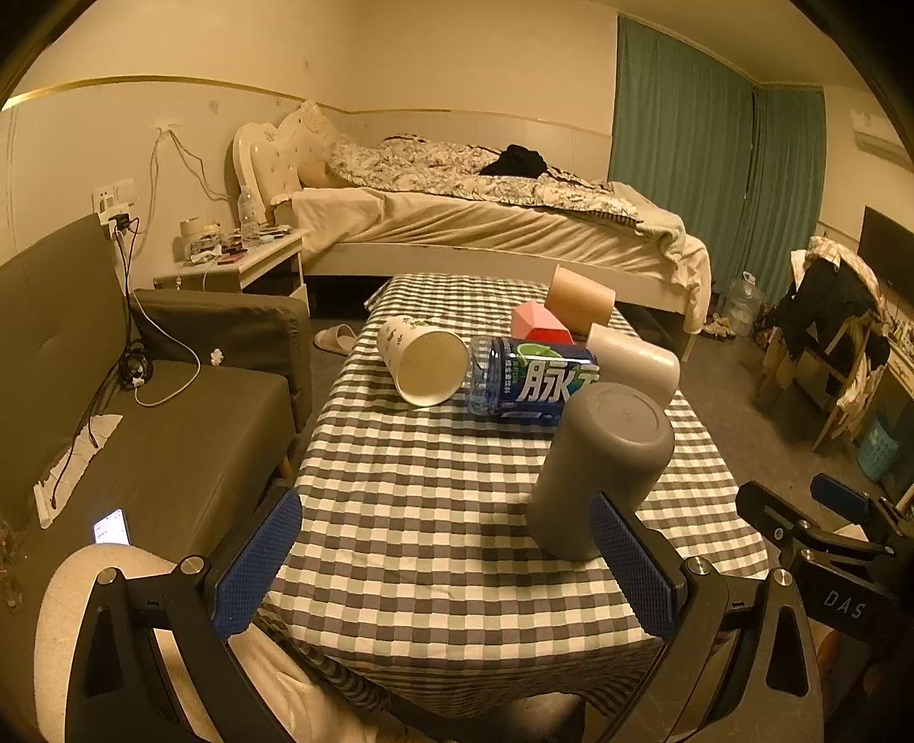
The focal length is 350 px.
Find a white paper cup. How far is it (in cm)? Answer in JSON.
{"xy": [423, 359], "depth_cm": 29.7}
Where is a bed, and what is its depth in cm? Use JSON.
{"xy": [486, 228], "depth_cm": 122.2}
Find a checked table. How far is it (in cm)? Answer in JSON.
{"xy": [433, 514], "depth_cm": 22.6}
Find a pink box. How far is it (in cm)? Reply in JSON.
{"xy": [537, 322], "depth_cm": 33.5}
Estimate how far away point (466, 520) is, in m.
0.224
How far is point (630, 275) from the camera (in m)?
1.251
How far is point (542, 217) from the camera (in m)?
1.181
